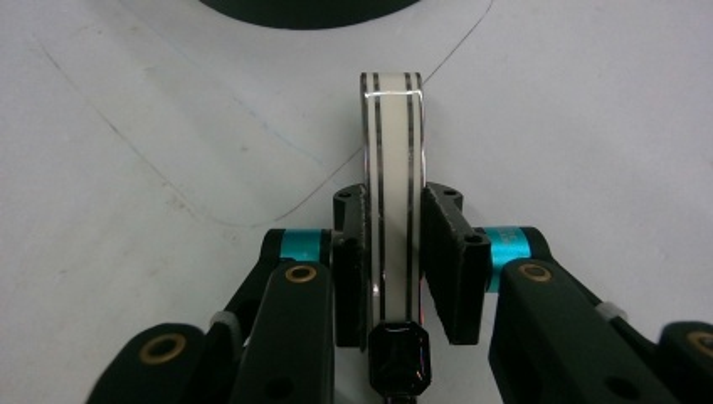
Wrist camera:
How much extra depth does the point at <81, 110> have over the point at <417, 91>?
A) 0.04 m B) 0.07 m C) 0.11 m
A) 0.04 m
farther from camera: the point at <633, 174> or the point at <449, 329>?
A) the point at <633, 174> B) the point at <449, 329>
A) the point at <633, 174>
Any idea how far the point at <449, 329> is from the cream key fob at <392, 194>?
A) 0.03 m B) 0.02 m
A) 0.03 m
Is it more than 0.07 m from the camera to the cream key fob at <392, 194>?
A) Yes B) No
A) Yes
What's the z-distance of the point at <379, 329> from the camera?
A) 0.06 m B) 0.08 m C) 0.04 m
B) 0.08 m
